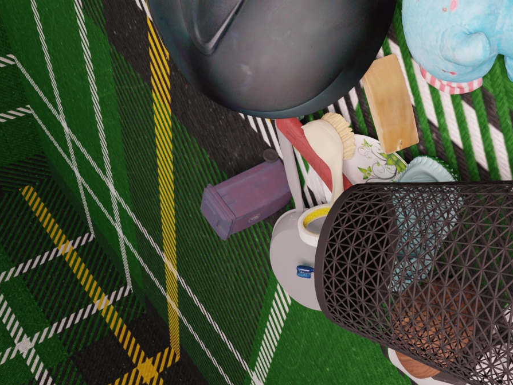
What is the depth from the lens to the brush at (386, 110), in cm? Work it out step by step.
Edge pixels: (376, 59), (403, 149)
True size across the line of sight ≈ 11.8 cm
Size in the image = √((403 − 376)² + (149 − 59)²) = 94 px
Focal length ≈ 530 px
Depth = focal length × true size / size in the image = 530 × 11.8 / 94 = 66.5 cm
